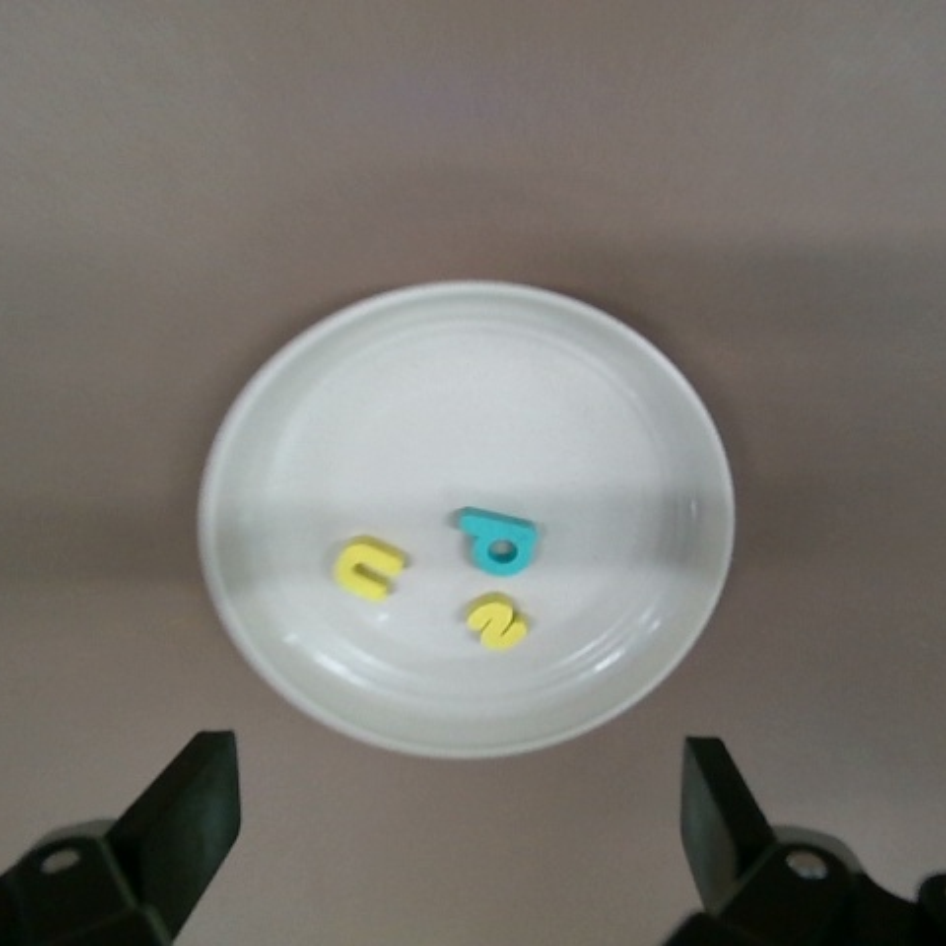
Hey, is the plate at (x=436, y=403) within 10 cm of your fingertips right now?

No

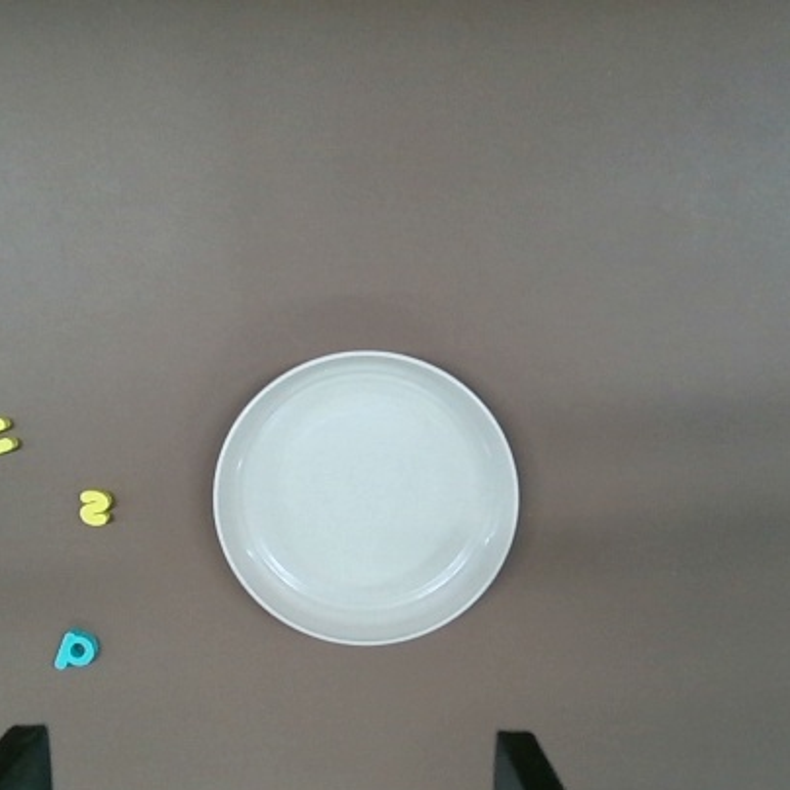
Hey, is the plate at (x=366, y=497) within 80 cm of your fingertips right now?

Yes

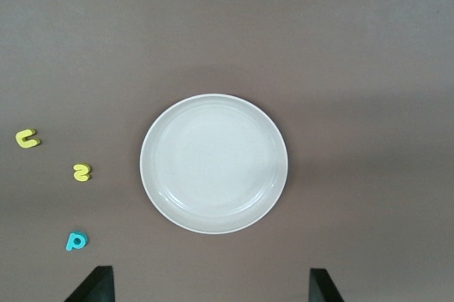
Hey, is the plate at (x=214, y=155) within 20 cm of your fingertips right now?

No

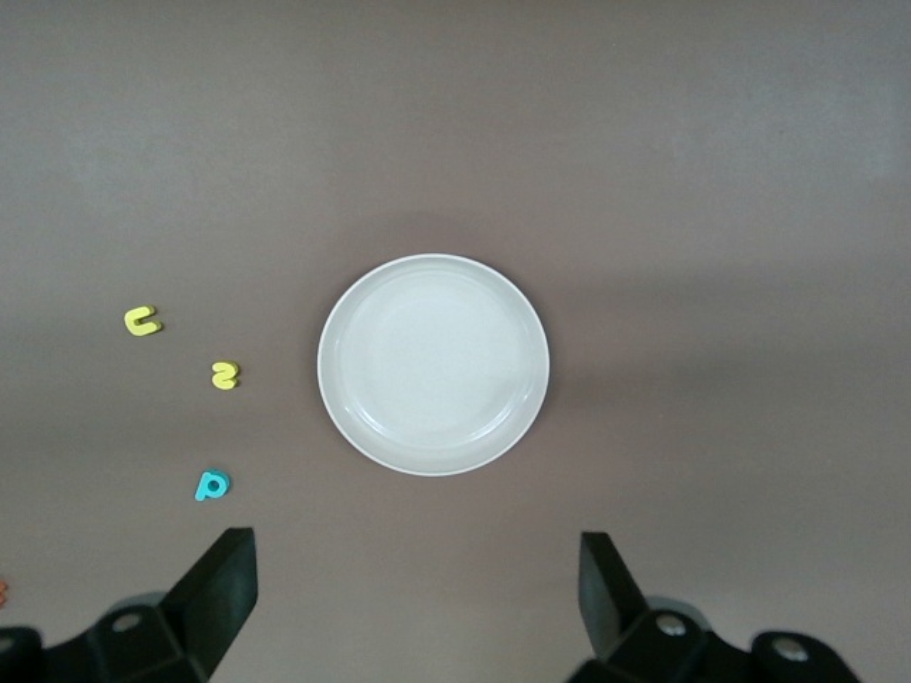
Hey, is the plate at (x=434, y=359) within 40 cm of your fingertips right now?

Yes

